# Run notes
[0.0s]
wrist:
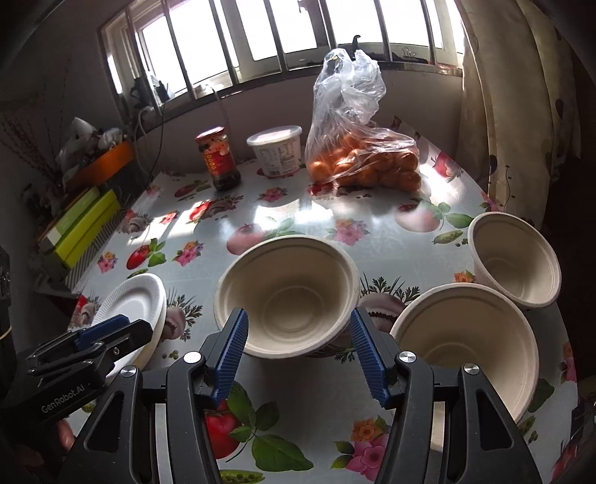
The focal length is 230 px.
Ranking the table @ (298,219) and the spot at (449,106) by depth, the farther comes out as the spot at (449,106).
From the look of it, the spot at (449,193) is 0.311 m from the camera.
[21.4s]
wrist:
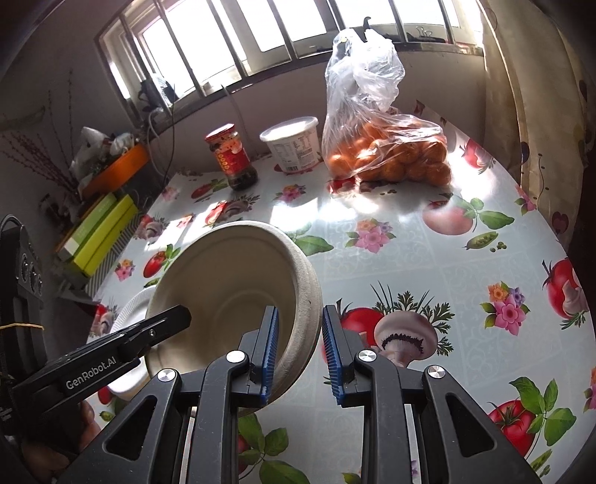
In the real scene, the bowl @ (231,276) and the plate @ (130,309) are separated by 0.254 m, point to point.
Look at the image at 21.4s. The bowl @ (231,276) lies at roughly 0.175 m from the camera.
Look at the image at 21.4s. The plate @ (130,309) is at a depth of 0.290 m.
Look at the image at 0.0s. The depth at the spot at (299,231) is 0.320 m.
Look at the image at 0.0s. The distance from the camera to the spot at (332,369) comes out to 0.179 m.
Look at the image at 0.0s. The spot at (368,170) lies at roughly 0.344 m from the camera.
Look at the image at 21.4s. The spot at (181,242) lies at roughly 0.400 m from the camera.
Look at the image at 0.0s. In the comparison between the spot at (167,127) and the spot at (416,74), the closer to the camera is the spot at (416,74).
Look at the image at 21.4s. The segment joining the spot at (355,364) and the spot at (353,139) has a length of 0.344 m.
